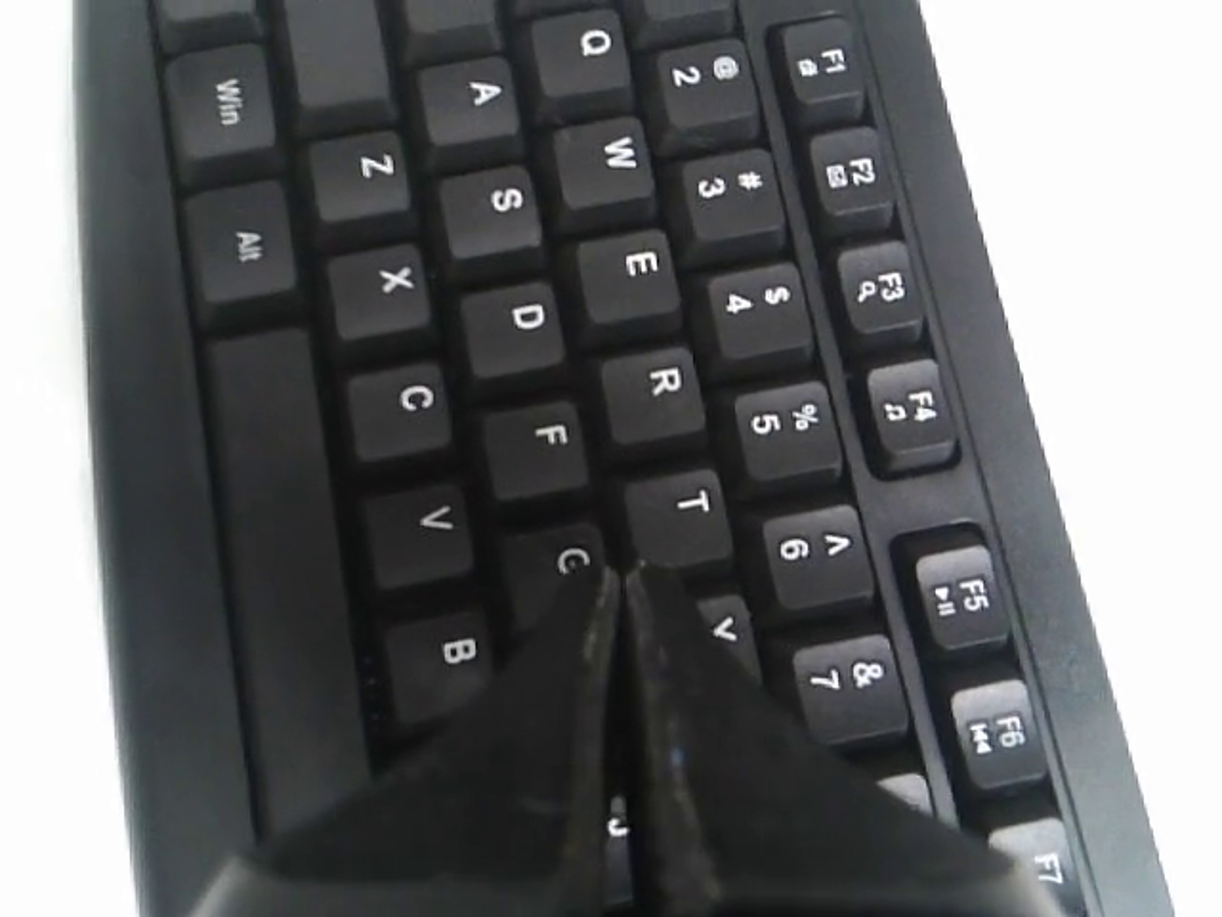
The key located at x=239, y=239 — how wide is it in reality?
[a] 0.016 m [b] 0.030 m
[a] 0.016 m
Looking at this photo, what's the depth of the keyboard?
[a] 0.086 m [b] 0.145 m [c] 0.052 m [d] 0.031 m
[b] 0.145 m
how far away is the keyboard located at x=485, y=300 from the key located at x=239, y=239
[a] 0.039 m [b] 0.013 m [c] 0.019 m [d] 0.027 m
[a] 0.039 m
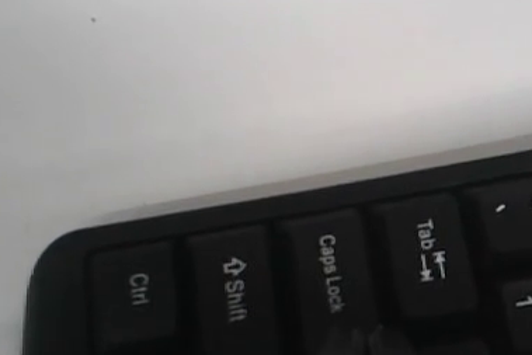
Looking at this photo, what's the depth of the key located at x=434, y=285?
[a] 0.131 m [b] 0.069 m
[a] 0.131 m
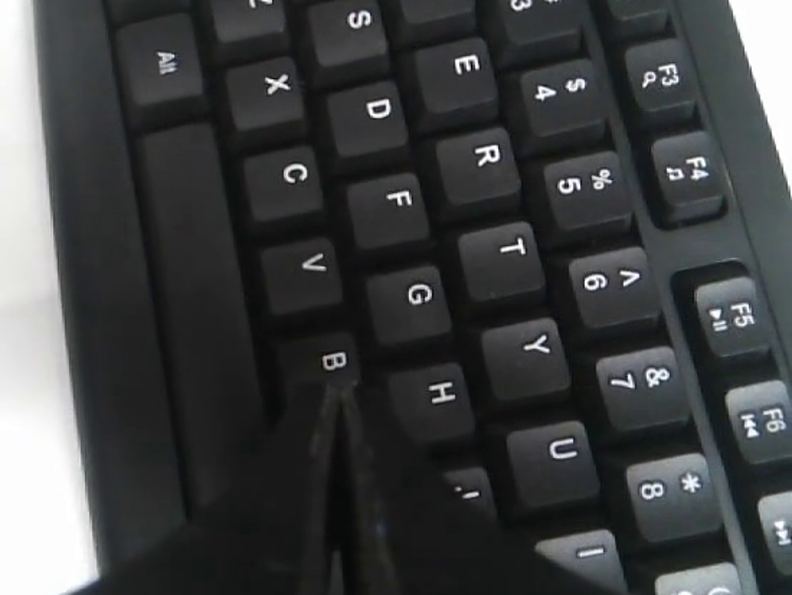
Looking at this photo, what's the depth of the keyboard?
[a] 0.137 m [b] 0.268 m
[a] 0.137 m
